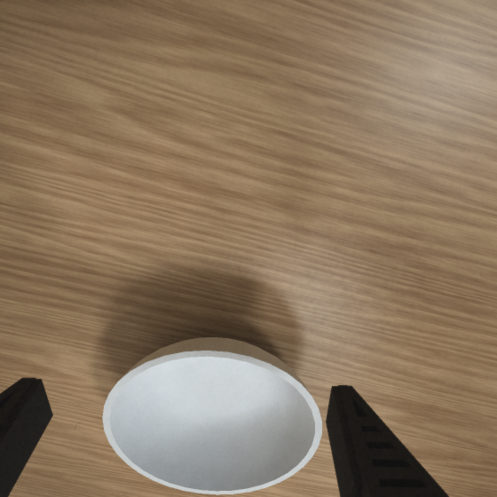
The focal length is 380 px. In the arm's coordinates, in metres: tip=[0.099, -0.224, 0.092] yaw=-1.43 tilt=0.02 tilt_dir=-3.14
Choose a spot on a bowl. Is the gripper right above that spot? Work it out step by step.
Bowl: at (213, 417)
Spot straight below the gripper: (208, 295)
Gap right in the image ≈ 0.001 m
Gap up in the image ≈ -0.074 m
Image right, in the arm's axes = (cos(yaw), sin(yaw)) = (cos(-1.43), sin(-1.43)) = (0.140, -0.990)
Image up, in the arm's axes = (-sin(yaw), cos(yaw)) = (0.990, 0.140)
Move = gap right * image right + gap up * image up = 0.001 * (0.140, -0.990) + (-0.074) * (0.990, 0.140) = (-0.073, -0.011) m
Goal = tip + move = (0.099, -0.224) + (-0.073, -0.011) = (0.026, -0.235) m
Distance to move = sqrt((-0.073)^2 + (-0.011)^2) = 0.074 m
Lined up (within 0.02 m)? 0.074 >= 0.02, so no
